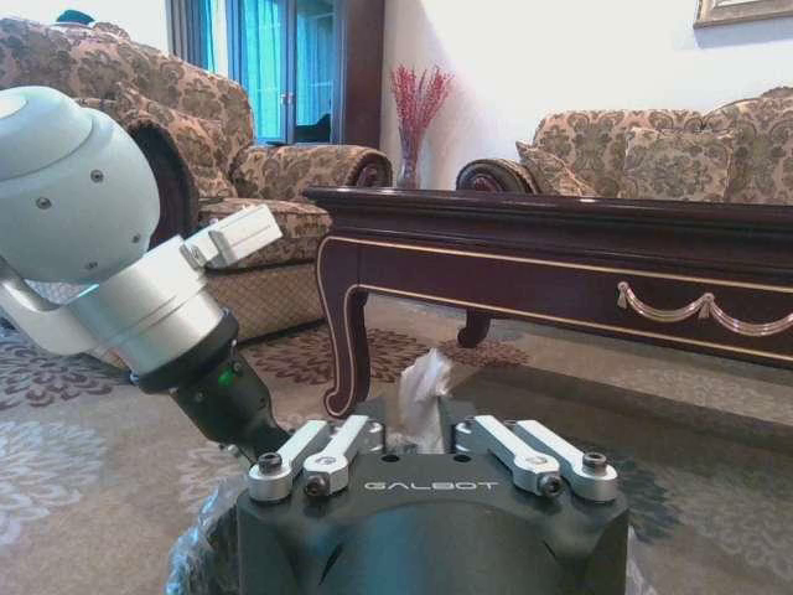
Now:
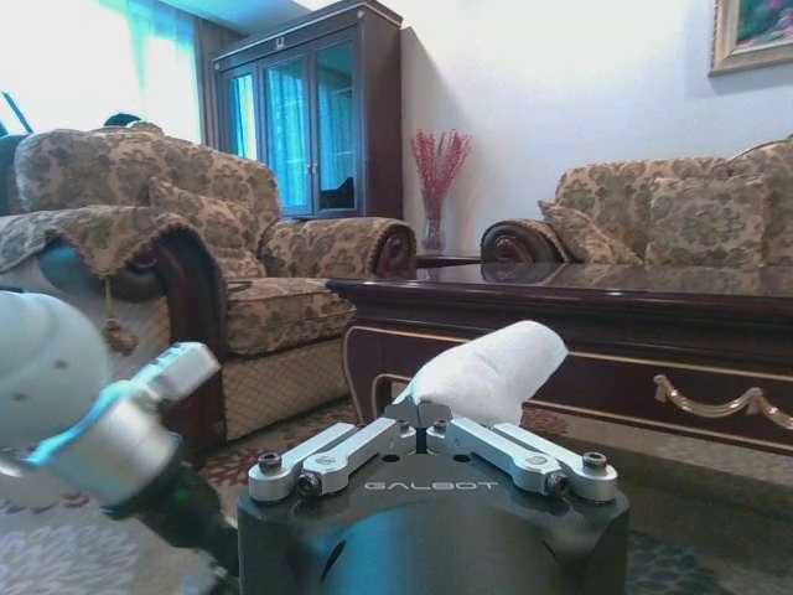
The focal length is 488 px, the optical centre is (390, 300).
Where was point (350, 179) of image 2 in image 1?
[326, 114]
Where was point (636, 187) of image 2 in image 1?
[612, 136]
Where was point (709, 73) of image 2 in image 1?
[694, 24]
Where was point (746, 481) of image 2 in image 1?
[686, 406]
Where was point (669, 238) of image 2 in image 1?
[640, 187]
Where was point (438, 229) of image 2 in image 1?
[413, 170]
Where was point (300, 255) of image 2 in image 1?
[273, 180]
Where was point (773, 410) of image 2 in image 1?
[722, 314]
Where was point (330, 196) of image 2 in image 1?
[305, 130]
